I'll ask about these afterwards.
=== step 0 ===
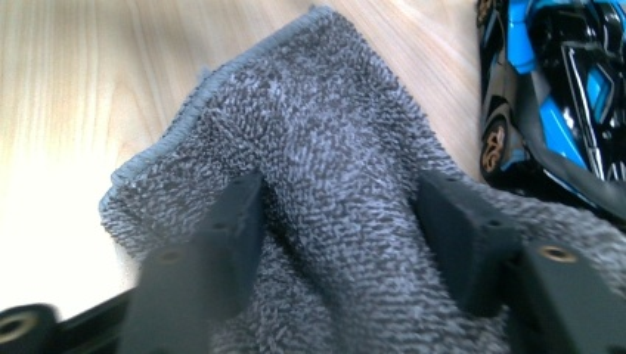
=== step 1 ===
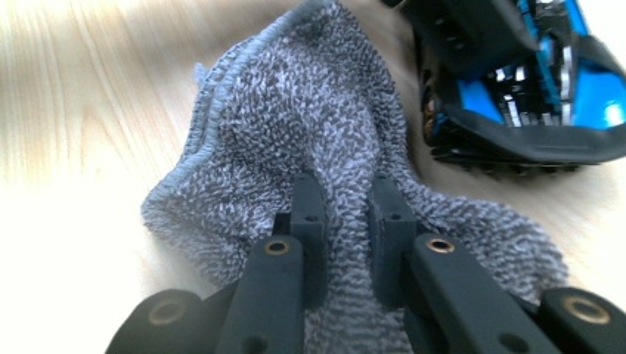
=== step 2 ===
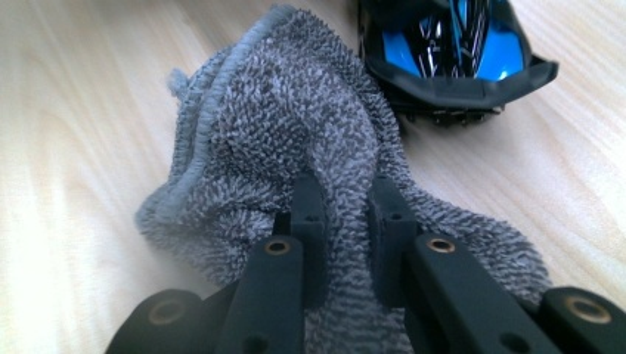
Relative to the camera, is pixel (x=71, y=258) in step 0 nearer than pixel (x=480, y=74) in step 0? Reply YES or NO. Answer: YES
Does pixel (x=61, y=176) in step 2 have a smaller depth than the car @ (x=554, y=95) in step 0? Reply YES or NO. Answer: NO
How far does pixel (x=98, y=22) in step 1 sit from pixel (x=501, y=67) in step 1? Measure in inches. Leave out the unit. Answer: 9.4
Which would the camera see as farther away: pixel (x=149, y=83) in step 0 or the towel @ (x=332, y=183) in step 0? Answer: pixel (x=149, y=83) in step 0
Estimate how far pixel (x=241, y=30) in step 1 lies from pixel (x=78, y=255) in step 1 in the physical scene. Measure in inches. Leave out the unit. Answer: 5.6
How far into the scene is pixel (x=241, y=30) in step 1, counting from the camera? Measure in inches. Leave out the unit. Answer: 7.4
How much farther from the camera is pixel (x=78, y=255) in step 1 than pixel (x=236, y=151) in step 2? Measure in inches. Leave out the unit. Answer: 1.6
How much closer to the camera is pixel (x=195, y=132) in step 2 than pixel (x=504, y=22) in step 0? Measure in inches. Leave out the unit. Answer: 1.8
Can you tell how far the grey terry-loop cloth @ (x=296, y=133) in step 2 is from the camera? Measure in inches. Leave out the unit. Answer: 3.5
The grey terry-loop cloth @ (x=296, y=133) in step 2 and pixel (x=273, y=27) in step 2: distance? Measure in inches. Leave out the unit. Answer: 1.4
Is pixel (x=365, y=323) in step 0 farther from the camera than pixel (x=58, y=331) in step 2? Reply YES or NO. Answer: NO
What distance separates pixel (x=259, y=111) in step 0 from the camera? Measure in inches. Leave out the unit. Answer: 4.4
